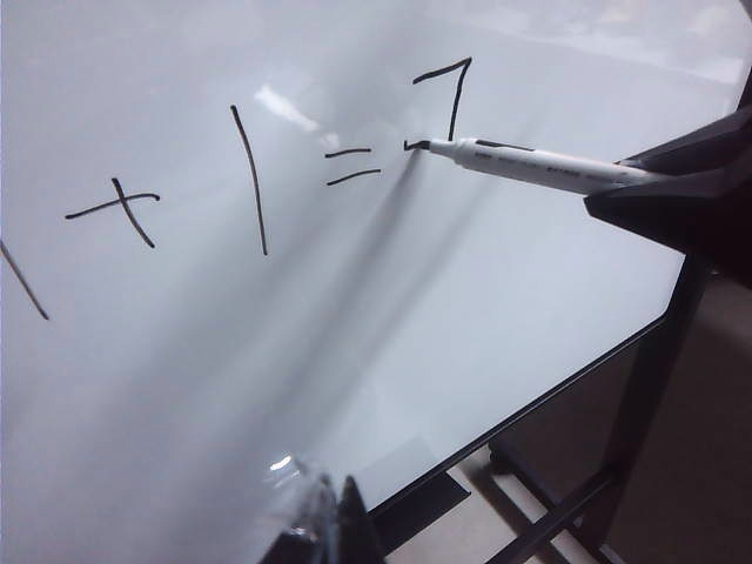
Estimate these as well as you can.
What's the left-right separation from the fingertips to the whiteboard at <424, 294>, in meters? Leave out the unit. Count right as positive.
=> 0.032
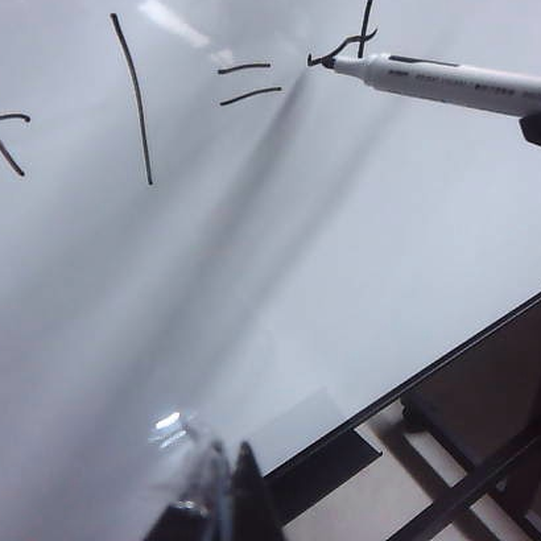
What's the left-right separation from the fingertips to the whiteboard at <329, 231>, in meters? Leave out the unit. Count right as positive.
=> 0.032
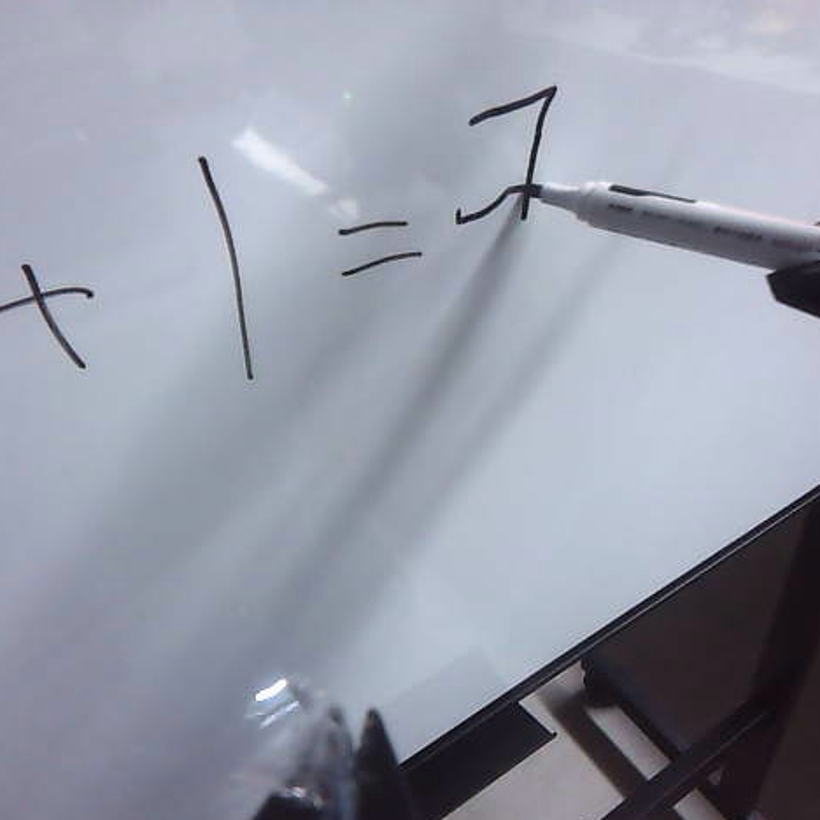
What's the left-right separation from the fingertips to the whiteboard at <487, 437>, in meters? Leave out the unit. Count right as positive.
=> 0.033
